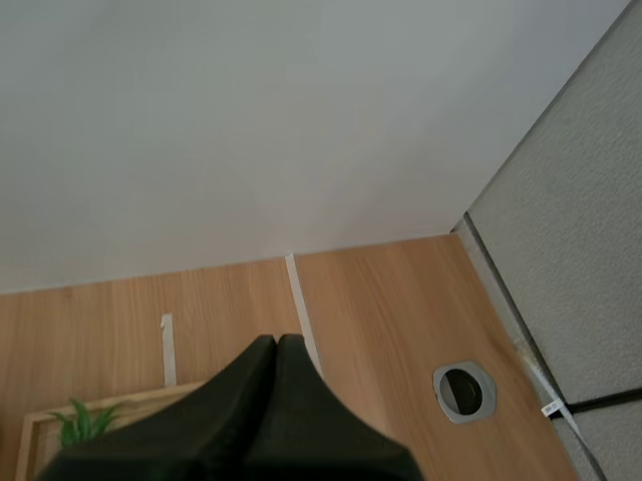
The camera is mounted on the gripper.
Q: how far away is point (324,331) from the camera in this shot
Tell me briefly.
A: Depth: 49.1 cm.
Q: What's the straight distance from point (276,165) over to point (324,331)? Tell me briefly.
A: They're about 22.2 cm apart.
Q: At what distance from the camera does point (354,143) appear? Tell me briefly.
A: 38.0 cm or so.
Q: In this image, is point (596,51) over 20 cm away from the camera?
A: Yes.
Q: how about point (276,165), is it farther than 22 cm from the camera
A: Yes.
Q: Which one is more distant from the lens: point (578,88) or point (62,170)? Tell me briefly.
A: Point (578,88) is further.
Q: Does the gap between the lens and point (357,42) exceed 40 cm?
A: No.
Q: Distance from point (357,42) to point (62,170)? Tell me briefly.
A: Roughly 26.0 cm.
